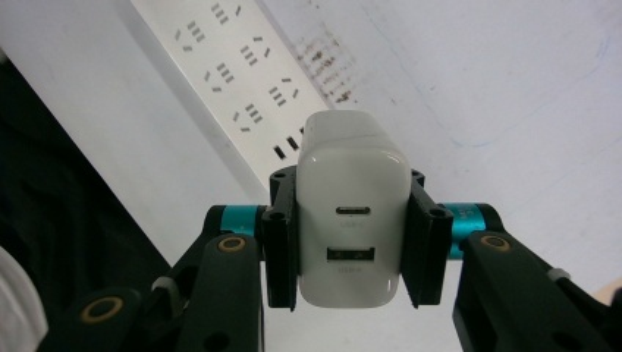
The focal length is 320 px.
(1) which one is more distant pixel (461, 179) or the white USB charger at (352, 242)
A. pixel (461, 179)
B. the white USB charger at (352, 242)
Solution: A
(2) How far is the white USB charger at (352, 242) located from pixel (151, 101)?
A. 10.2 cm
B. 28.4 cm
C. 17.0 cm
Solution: B
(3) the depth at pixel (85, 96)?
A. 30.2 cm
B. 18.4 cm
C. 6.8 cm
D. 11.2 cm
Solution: A
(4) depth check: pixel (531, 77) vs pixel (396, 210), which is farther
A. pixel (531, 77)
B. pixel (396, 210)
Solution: A
